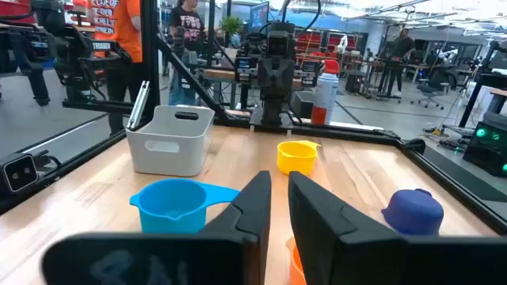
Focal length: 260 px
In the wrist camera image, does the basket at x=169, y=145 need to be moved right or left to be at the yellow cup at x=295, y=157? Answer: Right
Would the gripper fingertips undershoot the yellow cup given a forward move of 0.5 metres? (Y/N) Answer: N
